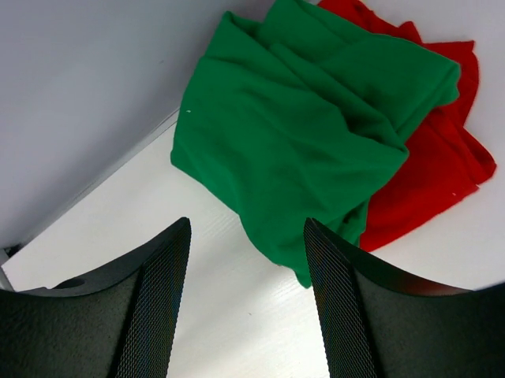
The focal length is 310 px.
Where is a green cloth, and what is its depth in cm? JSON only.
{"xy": [304, 102], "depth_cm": 24.6}
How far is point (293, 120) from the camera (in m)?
0.248
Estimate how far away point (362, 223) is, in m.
0.261
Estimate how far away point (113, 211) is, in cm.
39.1
